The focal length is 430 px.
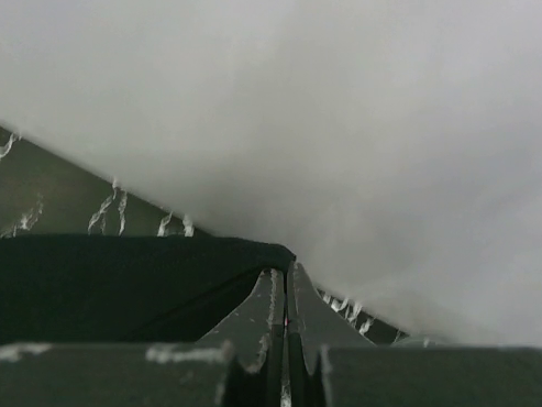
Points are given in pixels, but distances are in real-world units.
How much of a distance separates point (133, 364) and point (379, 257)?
0.821 ft

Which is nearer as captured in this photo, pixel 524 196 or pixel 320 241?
pixel 524 196

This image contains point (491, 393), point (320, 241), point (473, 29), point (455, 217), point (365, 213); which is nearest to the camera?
point (491, 393)

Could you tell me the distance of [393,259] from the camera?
0.265 meters

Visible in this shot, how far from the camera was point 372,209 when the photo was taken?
0.750ft

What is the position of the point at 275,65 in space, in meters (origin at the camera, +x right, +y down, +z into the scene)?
(0.002, -0.054, 0.170)

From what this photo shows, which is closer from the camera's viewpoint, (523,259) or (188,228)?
(523,259)

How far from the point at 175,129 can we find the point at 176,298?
11.7 centimetres

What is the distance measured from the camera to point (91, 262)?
0.973 feet

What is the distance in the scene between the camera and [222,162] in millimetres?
247

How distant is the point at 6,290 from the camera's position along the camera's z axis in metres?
0.281

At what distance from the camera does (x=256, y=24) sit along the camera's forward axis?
15.7 centimetres

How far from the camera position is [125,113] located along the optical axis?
243mm

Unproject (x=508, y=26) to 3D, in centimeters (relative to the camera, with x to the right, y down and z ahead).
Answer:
(6.9, -5.2, 12.3)

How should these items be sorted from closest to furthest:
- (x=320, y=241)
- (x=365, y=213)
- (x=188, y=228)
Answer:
(x=365, y=213) < (x=320, y=241) < (x=188, y=228)

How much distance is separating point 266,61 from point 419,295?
0.198 m

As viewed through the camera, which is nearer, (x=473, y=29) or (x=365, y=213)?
(x=473, y=29)

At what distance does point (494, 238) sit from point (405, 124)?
3.28 inches

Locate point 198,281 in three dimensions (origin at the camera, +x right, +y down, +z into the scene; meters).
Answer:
(-0.049, 0.053, 0.292)

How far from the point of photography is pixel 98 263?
11.69 inches

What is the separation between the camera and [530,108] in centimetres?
14.1

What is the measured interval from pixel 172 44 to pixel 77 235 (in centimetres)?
17.1

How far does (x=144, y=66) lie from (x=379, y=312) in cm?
25.0
